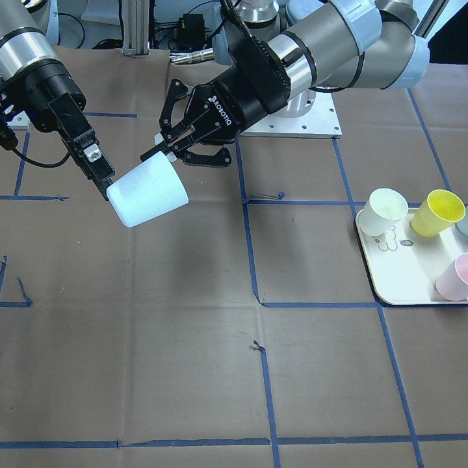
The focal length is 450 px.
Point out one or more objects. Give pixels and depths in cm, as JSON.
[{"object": "aluminium frame post", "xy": [136, 13], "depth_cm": 109.2}]
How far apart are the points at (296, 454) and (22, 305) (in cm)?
54.0
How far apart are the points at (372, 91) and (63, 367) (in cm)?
100.9
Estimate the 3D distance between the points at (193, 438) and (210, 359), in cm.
13.4
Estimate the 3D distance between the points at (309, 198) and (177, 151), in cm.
52.4
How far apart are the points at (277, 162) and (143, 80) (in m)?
0.403
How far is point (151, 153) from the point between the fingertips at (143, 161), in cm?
1.5
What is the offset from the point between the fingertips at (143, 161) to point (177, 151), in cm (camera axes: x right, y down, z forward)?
4.3, -1.1, -1.1
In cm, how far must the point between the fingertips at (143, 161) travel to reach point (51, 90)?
13.9
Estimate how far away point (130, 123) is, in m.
1.083
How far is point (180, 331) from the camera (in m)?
0.831
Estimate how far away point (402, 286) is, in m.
0.898
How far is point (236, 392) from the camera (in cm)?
78.0
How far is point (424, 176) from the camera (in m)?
1.042
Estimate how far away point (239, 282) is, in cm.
88.6
